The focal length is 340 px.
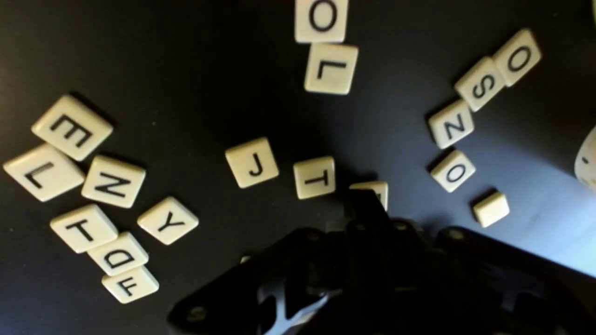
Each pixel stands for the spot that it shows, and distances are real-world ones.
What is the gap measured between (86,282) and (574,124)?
26.9 centimetres

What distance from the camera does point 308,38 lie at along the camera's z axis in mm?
131

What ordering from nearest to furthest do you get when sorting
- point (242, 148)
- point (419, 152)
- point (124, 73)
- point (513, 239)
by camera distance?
point (124, 73) → point (242, 148) → point (419, 152) → point (513, 239)

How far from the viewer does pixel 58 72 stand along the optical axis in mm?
116

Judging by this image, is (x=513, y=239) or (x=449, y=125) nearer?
(x=449, y=125)

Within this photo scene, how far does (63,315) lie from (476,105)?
22.8cm

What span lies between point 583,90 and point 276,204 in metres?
0.17

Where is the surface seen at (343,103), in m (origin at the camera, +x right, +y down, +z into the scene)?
(0.019, -0.029, 0.150)

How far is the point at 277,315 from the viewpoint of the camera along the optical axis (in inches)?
4.08

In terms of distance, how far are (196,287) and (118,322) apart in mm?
45

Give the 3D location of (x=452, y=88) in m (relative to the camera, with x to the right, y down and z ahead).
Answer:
(0.071, -0.038, 0.160)

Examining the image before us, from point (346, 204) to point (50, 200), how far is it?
0.412ft

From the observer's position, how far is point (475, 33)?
14.9cm

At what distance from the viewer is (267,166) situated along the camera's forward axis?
0.502 ft

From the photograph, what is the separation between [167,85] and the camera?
12.7 centimetres

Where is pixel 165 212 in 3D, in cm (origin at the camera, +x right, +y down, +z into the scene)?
(-6.0, 1.9, 15.2)

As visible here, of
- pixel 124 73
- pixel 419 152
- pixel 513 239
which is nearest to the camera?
pixel 124 73

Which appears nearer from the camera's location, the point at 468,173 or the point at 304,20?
the point at 304,20

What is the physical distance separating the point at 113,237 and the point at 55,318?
6.0 cm

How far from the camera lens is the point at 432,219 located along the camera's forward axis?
204mm

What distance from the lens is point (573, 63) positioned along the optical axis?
0.17 metres

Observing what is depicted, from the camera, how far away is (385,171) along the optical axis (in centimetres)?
17.5

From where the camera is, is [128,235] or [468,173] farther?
[468,173]
